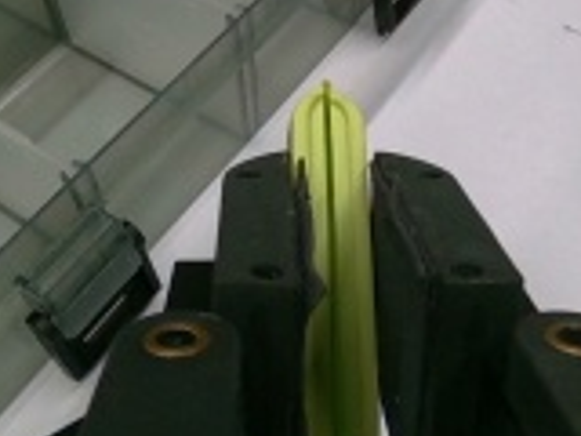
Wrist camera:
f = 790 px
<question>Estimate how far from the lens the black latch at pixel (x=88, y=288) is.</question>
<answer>14.7cm</answer>
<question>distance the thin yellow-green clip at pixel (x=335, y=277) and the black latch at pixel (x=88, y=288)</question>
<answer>6.7cm</answer>
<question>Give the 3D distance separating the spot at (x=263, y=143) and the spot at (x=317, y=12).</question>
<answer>3.4cm</answer>
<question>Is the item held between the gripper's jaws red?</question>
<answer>No, it is yellow-green.</answer>
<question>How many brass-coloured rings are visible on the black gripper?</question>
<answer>Two brass-coloured rings are visible.</answer>
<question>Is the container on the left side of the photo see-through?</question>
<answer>Yes, it is see-through.</answer>
